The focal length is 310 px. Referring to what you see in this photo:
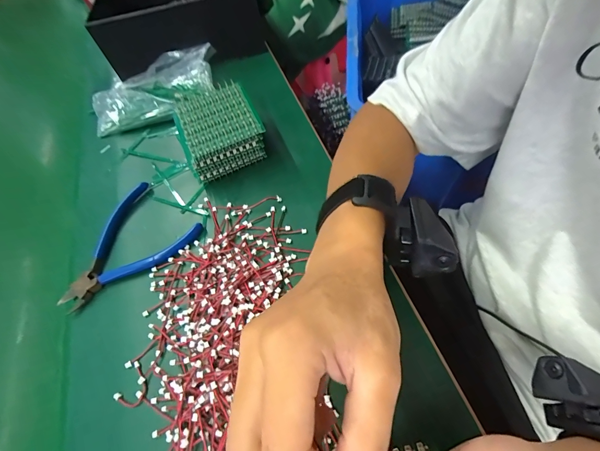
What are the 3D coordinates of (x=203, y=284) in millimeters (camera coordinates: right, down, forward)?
(-89, 54, 282)

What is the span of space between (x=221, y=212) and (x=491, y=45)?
0.916 feet

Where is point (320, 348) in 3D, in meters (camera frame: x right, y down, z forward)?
(0.008, 0.052, 0.128)

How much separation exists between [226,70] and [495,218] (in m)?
0.427

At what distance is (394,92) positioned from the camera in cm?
29.4

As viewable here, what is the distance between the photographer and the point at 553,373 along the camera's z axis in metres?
0.207

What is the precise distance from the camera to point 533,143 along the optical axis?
0.255 meters

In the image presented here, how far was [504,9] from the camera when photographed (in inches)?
8.59

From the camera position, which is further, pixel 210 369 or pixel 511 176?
pixel 511 176

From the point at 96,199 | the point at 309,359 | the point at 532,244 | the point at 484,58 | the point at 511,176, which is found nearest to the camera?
the point at 309,359

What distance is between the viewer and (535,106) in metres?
0.237

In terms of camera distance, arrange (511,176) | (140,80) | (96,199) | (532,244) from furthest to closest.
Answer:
(96,199) > (140,80) > (532,244) > (511,176)

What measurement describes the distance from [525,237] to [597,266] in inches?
2.67

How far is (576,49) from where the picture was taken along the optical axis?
20.6 cm

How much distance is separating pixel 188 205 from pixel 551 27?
34.0cm

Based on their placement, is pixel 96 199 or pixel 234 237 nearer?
pixel 234 237

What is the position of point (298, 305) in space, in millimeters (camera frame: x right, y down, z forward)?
(-1, 38, 146)

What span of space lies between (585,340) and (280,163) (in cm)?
35.0

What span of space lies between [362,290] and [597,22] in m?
0.224

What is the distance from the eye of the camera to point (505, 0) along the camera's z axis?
0.716 ft

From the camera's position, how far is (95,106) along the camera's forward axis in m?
0.436

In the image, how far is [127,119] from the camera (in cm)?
41.8

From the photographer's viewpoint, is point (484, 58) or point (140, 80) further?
point (140, 80)
